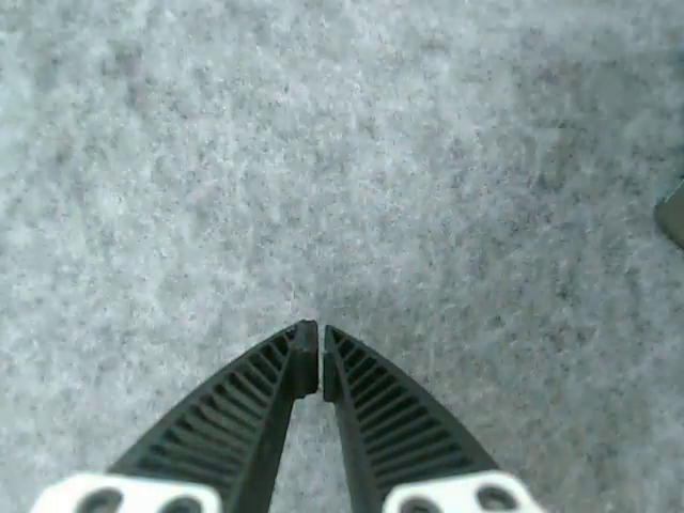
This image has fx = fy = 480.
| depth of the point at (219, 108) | 143 mm |
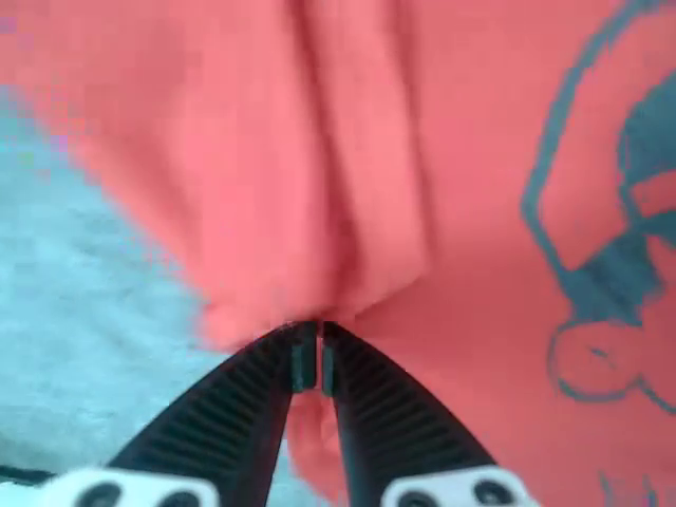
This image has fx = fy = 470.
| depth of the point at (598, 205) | 113 mm |
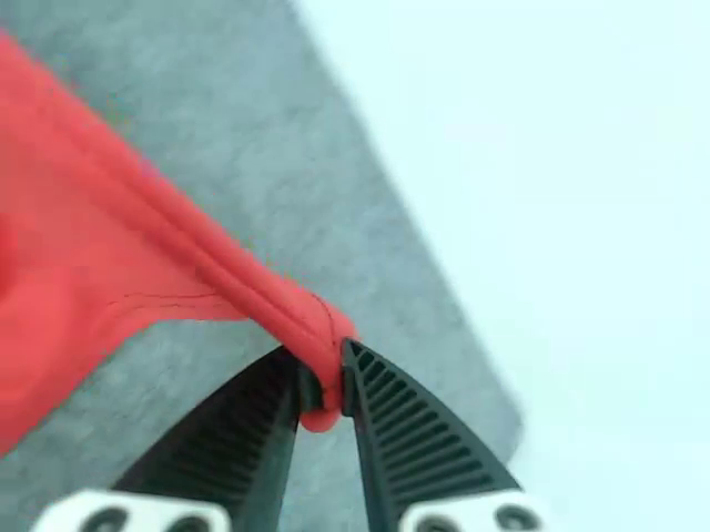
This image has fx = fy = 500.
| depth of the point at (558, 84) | 294 mm |
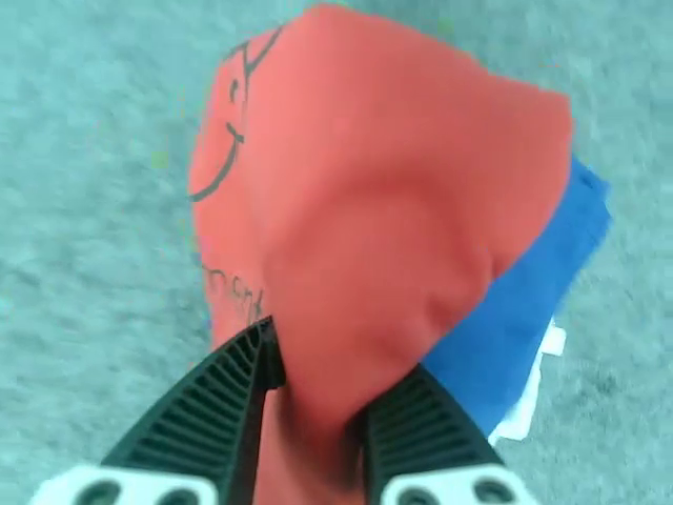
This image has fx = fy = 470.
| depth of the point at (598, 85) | 318 mm |
